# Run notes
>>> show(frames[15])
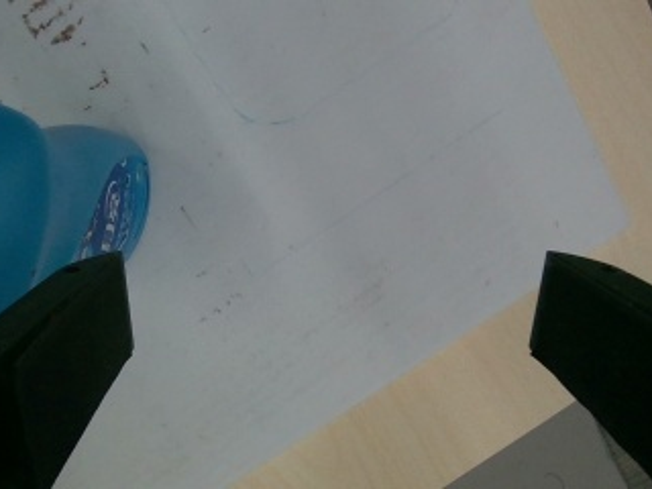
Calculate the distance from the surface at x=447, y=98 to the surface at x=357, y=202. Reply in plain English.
The surface at x=447, y=98 and the surface at x=357, y=202 sit about 0.092 meters from each other.

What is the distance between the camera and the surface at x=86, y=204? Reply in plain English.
Along the camera's viewing axis, the surface at x=86, y=204 is 0.171 meters out.

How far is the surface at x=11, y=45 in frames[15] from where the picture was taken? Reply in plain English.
The surface at x=11, y=45 in frames[15] lies at roughly 0.251 meters from the camera.

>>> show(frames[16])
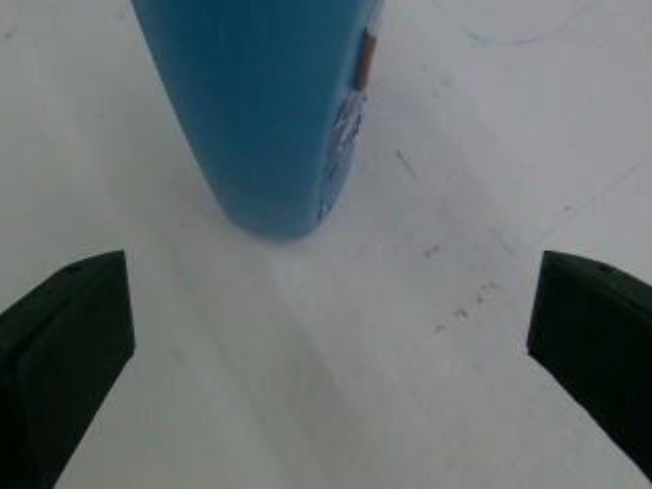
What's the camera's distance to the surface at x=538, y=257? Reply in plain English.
Measured from the camera, the surface at x=538, y=257 is 0.193 meters away.

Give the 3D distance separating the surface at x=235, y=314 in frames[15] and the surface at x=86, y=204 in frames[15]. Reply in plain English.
The straight-line distance between the surface at x=235, y=314 in frames[15] and the surface at x=86, y=204 in frames[15] is 0.150 meters.

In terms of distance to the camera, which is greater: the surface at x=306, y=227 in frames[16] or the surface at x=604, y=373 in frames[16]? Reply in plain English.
As for the surface at x=306, y=227 in frames[16] and the surface at x=604, y=373 in frames[16], the farther away is the surface at x=306, y=227 in frames[16].

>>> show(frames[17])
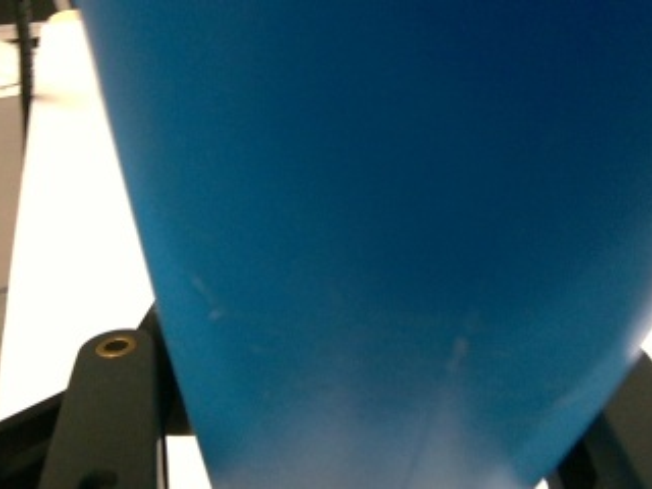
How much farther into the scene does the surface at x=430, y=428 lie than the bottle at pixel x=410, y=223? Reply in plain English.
The range offset of the surface at x=430, y=428 beyond the bottle at pixel x=410, y=223 is 0.021 meters.

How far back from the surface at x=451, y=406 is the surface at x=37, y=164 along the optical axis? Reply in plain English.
The distance from the camera to the surface at x=37, y=164 exceeds that to the surface at x=451, y=406 by 0.266 meters.

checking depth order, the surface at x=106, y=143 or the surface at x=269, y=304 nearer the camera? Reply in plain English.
Of the surface at x=269, y=304 and the surface at x=106, y=143, the one nearer the lens is the surface at x=269, y=304.

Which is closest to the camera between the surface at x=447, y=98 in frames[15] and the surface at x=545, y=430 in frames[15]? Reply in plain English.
Out of the surface at x=447, y=98 in frames[15] and the surface at x=545, y=430 in frames[15], closest to the camera is the surface at x=447, y=98 in frames[15].

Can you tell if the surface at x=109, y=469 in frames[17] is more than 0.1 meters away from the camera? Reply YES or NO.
NO

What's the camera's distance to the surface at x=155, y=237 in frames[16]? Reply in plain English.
Looking through the camera, the surface at x=155, y=237 in frames[16] is about 0.183 meters away.

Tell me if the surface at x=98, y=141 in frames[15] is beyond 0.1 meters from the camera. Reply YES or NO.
YES

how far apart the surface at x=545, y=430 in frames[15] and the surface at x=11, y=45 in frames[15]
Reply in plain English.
The distance from the surface at x=545, y=430 in frames[15] to the surface at x=11, y=45 in frames[15] is 0.471 meters.

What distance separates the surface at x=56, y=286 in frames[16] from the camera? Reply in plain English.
The camera sees the surface at x=56, y=286 in frames[16] at a depth of 0.074 meters.

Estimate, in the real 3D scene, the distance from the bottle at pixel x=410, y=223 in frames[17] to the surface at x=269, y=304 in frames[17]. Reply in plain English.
Going straight from the bottle at pixel x=410, y=223 in frames[17] to the surface at x=269, y=304 in frames[17] covers 0.018 meters.

